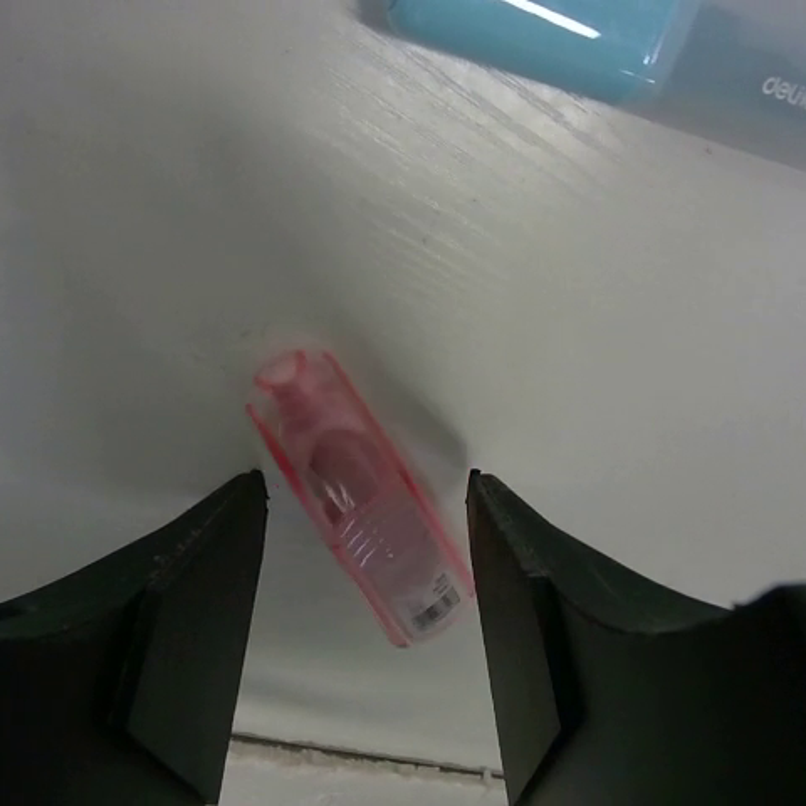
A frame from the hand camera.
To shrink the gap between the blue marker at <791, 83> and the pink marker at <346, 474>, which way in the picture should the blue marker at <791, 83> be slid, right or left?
left
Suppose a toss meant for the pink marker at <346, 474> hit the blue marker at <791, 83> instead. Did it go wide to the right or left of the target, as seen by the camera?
right
